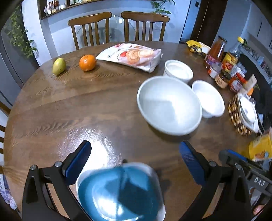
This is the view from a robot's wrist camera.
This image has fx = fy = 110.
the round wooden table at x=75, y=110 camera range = 243 millimetres.
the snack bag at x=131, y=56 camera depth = 303 millimetres.
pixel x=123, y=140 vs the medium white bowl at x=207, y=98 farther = The medium white bowl at x=207, y=98.
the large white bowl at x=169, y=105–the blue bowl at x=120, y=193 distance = 224 millimetres.
